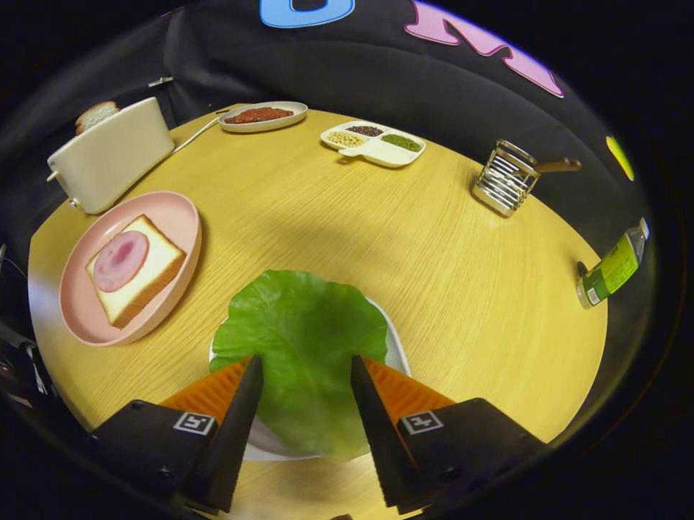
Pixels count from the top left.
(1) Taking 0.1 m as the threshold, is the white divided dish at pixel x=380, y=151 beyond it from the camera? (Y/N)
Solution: Y
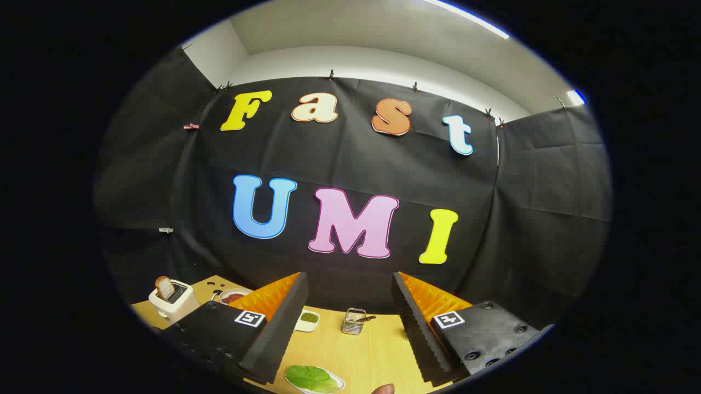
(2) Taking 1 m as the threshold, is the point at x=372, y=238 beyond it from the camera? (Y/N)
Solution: N
